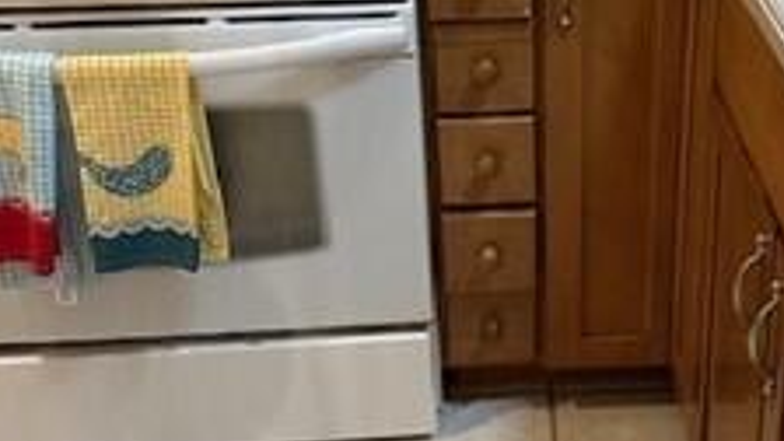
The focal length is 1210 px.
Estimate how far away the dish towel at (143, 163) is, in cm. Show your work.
Endpoints: (126, 53), (162, 267)
Actual size ≈ 27.4 cm
Apparent size = sqrt((162 - 126)^2 + (267 - 53)^2) = 217 px
Depth = focal length * actual size / apparent size = 1210 * 27.4 / 217 = 152.8 cm
